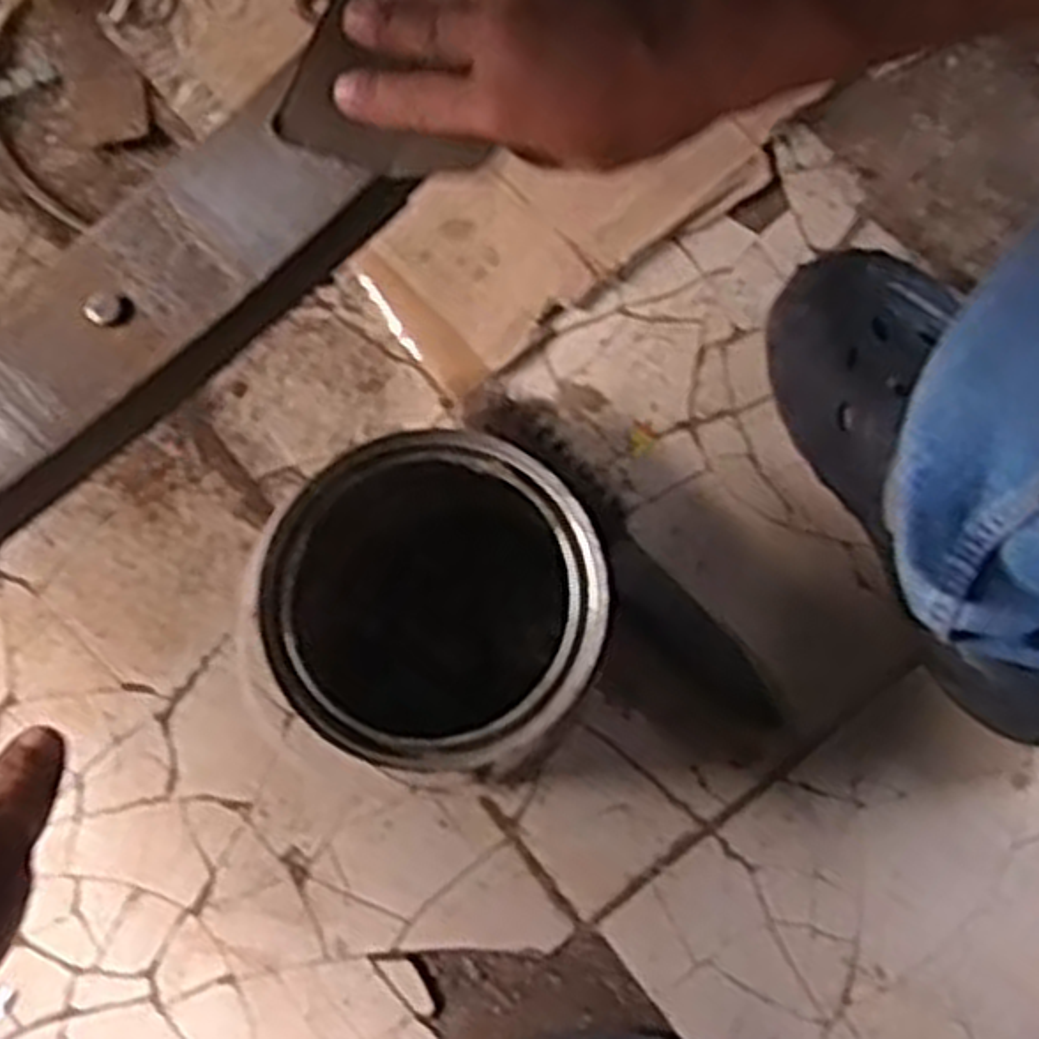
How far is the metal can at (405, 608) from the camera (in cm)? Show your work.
Edge pixels: (242, 601), (615, 601)
Physical size ≈ 18.5 cm
Apparent size = 615 − 242 = 373 px
Focal length ≈ 1310 px
Depth = focal length × physical size / apparent size = 1310 × 18.5 / 373 = 65.0 cm
